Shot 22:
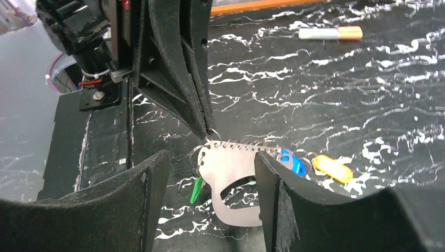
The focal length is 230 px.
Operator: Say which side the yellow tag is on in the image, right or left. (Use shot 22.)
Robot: right
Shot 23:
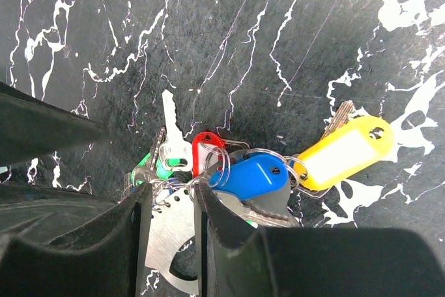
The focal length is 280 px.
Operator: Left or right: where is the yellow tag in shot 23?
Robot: right
